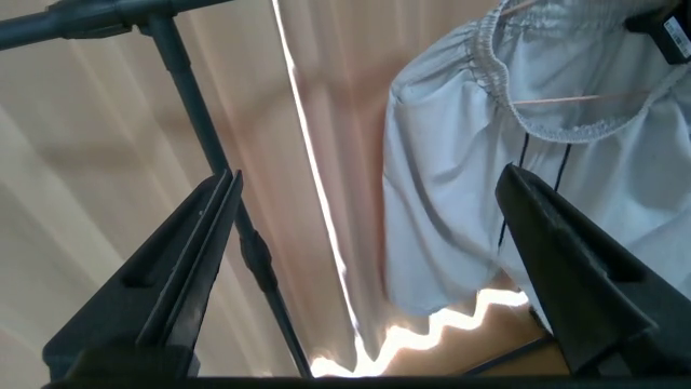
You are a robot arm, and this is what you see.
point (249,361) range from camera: 100.4 cm.
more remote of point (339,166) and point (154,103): Point (339,166).
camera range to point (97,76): 48.8 cm.
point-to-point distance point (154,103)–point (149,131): 5.0 cm.
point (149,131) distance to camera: 54.3 cm.
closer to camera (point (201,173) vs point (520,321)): Point (201,173).
